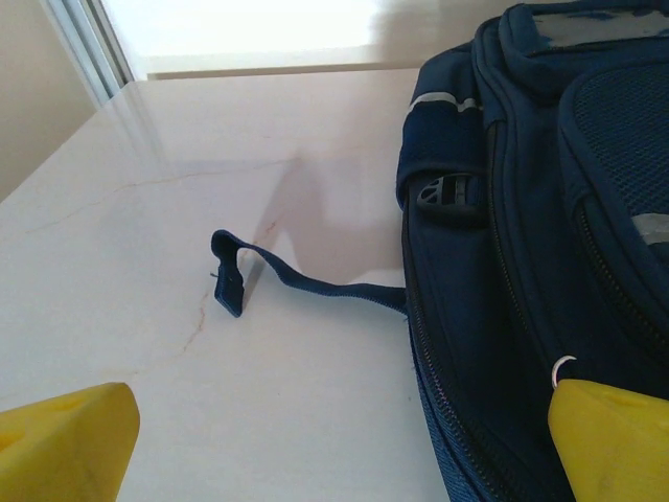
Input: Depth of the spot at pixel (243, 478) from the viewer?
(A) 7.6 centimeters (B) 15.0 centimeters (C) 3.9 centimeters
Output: (B)
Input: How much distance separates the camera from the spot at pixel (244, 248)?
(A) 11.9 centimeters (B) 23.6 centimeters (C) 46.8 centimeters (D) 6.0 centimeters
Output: (B)
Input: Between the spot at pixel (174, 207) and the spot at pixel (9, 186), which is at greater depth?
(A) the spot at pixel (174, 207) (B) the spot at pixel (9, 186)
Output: (B)
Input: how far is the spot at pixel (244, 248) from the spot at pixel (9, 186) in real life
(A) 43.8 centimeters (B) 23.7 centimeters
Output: (B)
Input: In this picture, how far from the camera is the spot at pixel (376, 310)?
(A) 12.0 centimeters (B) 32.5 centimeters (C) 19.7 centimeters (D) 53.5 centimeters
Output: (C)
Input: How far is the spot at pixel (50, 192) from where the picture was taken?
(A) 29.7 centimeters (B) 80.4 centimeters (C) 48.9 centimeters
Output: (A)
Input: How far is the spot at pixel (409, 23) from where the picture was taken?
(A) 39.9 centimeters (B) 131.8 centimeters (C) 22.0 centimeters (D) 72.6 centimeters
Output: (A)
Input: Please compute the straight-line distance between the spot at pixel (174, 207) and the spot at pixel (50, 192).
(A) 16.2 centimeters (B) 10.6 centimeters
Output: (B)
